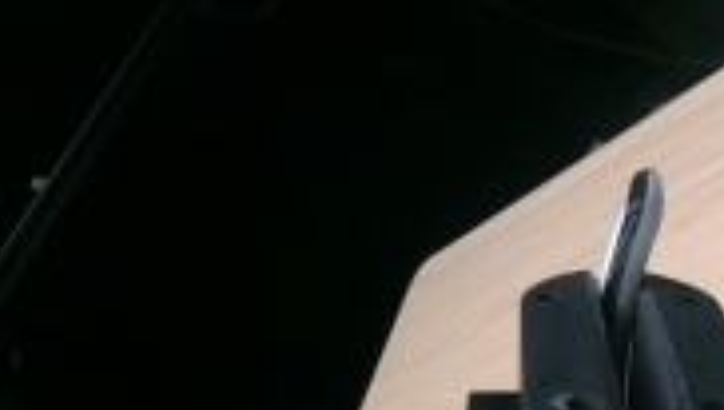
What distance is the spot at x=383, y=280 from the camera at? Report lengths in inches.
The image puts the spot at x=383, y=280 at a depth of 59.6 inches.
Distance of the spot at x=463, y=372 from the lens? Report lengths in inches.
From the lens, the spot at x=463, y=372 is about 24.1 inches away.
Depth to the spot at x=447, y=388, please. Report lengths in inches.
The spot at x=447, y=388 lies at roughly 24.6 inches from the camera.
